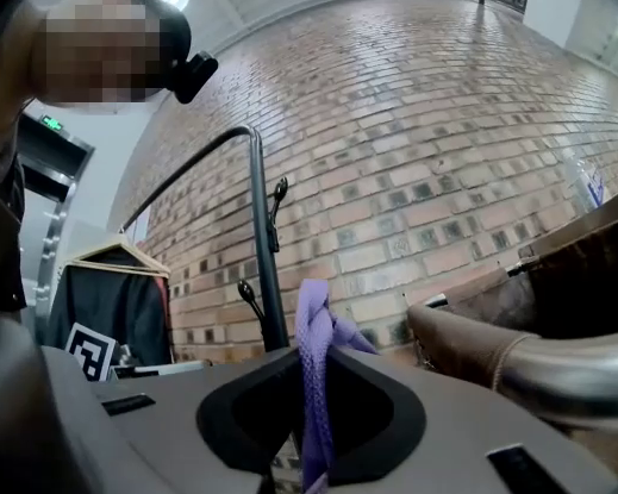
<question>Depth of the spot at pixel (349,155) from the viewer in mm? Tell me briefly.</question>
<answer>It's 509 millimetres away.</answer>
<question>Estimate the real-world distance between the spot at pixel (412,161) and the spot at pixel (349,155). [mm] Tell me briefly.</question>
<answer>That's roughly 187 millimetres.</answer>
<question>Please tell me the depth of the spot at pixel (356,230) as seen from the camera. [mm] Tell me briefly.</question>
<answer>Somewhere near 443 millimetres.</answer>
<question>What depth would a depth sensor at the camera report for the spot at pixel (293,86) in mm? Tell me briefly.</question>
<answer>Estimated at 741 millimetres.</answer>
<question>Say whether the spot at pixel (323,195) is located less than 300 millimetres from the camera that shot this.</question>
<answer>no</answer>
<question>How far does the camera sit from the spot at pixel (322,223) in mm? Tell me briefly.</question>
<answer>Depth: 482 millimetres.</answer>
<question>So how far away from us is the spot at pixel (434,235) in this picture in mm? Tell me briefly.</question>
<answer>Its depth is about 371 millimetres.</answer>
